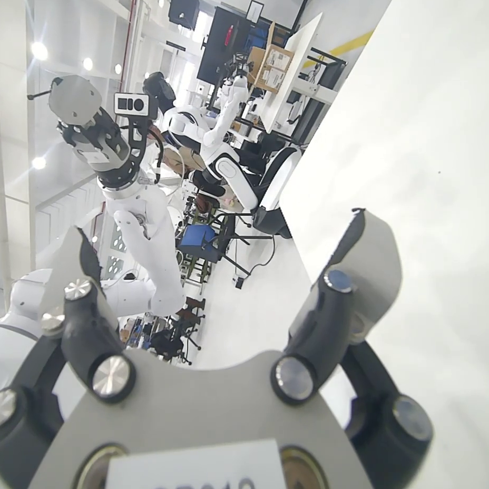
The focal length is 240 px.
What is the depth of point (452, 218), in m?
0.194
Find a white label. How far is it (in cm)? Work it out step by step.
Pixel: (243, 473)
Edges: (108, 472), (282, 472)
Apparent size = 282 − 108 = 174 px
Real size ≈ 3.4 cm
Distance = focal length × real size / apparent size = 240 × 3.4 / 174 = 4.7 cm
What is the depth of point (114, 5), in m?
3.975
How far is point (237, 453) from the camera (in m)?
0.048
